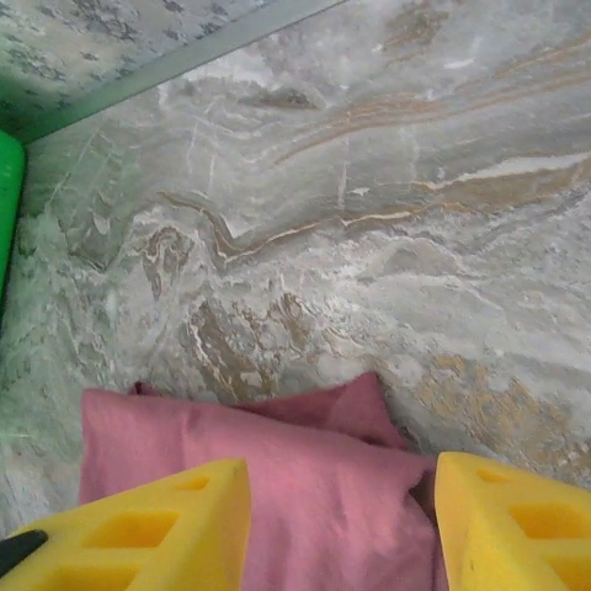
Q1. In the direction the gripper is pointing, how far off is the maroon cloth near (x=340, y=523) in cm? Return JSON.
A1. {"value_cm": 5.3}

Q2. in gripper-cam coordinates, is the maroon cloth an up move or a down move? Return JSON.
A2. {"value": "down"}

